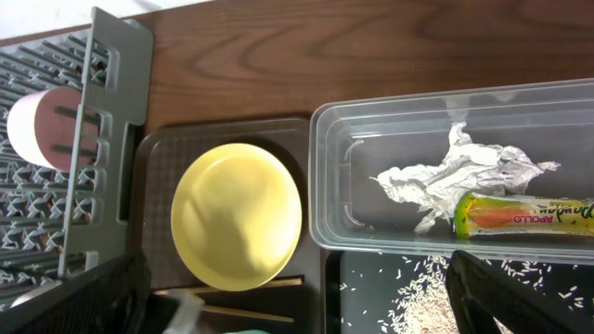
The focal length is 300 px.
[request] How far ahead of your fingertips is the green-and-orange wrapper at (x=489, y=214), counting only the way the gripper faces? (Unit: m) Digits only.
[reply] 0.171
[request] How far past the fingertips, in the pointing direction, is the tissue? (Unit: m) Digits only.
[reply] 0.197
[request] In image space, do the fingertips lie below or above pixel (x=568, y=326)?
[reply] above
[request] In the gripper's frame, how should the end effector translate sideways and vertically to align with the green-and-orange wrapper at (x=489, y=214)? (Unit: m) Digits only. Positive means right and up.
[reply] (0.186, -0.091)
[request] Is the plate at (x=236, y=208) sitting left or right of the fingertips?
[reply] left
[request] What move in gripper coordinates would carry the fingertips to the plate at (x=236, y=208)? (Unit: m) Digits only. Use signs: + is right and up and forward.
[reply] (-0.080, -0.148, 0.271)
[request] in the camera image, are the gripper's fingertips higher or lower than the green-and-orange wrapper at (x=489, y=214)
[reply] lower
